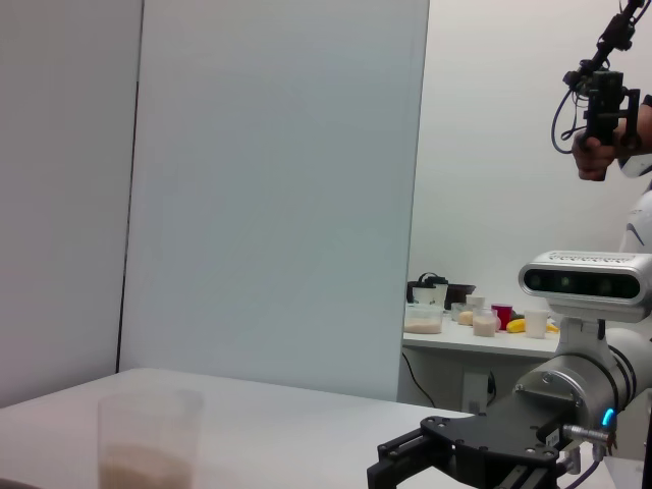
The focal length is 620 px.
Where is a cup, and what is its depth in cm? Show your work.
Pixel: (148, 430)
Edge pixels: (99, 439), (198, 439)
Size in the image = 198 - 99 = 99 px
Physical size ≈ 6.1 cm
Depth = focal length × physical size / size in the image = 620 × 6.1 / 99 = 38.2 cm
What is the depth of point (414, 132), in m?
0.760
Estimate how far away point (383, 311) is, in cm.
77.4
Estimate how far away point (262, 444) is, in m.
0.582
